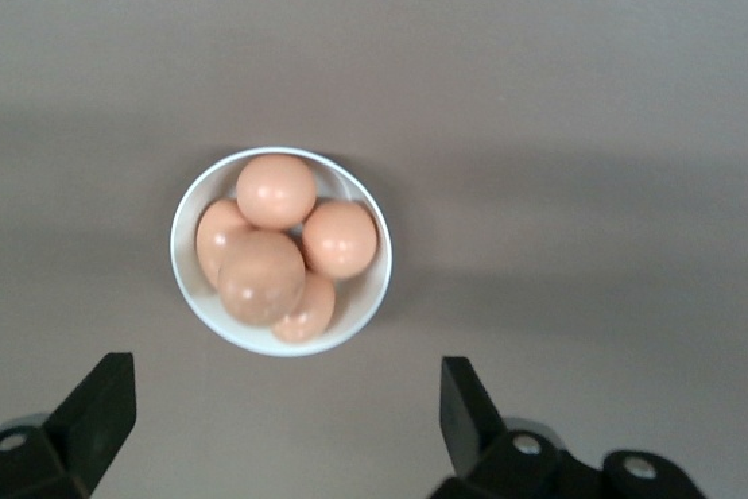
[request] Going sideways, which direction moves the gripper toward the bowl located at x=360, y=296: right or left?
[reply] right
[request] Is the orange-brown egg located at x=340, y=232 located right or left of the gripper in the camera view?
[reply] right
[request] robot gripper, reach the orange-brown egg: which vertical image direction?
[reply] up
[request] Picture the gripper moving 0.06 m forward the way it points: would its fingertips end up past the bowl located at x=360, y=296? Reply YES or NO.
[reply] NO
